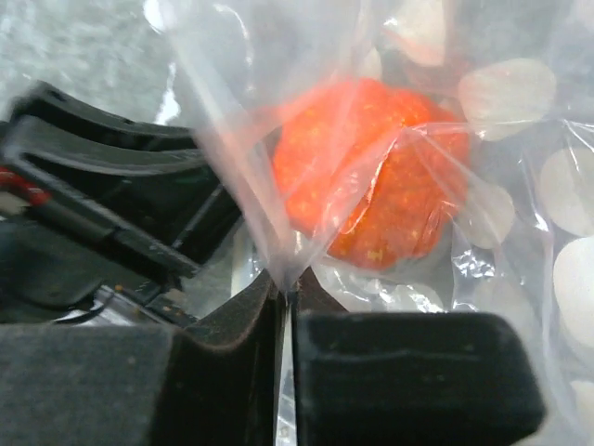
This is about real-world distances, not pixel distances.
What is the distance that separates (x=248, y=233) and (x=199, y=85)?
0.328 feet

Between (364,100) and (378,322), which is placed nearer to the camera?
(378,322)

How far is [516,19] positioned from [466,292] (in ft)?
0.43

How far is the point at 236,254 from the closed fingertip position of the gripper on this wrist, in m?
0.09

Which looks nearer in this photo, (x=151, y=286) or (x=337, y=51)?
(x=151, y=286)

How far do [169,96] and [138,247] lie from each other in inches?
5.02

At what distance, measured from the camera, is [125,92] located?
258mm

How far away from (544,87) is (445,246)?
8.4 cm

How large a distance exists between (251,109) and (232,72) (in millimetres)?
27

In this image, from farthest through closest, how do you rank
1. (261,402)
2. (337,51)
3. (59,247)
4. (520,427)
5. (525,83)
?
(337,51) → (525,83) → (59,247) → (261,402) → (520,427)

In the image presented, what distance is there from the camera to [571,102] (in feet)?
0.53

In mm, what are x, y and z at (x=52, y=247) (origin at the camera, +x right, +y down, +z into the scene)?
(-99, 11, 142)

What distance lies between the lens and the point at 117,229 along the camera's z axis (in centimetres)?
15.1

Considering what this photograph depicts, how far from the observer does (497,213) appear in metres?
0.17

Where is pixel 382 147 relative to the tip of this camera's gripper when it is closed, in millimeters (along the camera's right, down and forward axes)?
(36, -48, 5)

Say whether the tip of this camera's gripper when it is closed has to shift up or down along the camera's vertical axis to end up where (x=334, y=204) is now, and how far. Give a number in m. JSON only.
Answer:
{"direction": "up", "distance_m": 0.024}

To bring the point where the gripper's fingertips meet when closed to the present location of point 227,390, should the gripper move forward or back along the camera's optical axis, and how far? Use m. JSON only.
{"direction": "back", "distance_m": 0.101}

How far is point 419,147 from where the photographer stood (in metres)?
0.16

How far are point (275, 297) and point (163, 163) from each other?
9.7 cm

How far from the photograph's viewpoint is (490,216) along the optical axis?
17.4cm

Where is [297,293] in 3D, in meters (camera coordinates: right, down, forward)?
(-0.002, 0.020, 0.101)

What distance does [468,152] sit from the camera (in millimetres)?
172

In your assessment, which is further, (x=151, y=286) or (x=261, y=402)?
(x=151, y=286)

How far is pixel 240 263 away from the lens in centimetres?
23.3

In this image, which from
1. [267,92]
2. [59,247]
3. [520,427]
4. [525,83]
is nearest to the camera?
[520,427]

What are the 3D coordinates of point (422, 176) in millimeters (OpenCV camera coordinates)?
(52, -19, 161)

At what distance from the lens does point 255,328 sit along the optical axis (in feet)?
0.25
